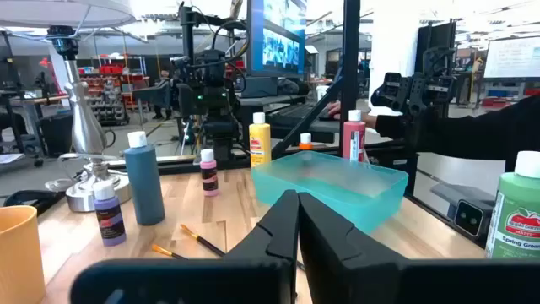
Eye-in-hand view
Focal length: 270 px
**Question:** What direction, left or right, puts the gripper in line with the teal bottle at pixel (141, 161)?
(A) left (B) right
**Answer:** (A)

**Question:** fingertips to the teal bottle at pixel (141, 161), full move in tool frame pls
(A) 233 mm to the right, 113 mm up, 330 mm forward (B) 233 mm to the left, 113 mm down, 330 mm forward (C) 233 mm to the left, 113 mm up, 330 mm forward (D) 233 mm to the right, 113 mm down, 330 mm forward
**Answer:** (B)

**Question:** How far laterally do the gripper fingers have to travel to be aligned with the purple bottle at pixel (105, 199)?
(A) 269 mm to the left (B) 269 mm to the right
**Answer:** (A)

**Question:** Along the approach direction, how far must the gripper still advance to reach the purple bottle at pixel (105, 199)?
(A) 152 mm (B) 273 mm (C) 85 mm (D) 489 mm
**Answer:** (B)

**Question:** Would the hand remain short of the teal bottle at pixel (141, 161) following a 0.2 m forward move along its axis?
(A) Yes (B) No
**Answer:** (A)

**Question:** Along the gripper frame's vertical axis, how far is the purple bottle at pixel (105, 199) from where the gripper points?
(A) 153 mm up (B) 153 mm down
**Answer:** (B)

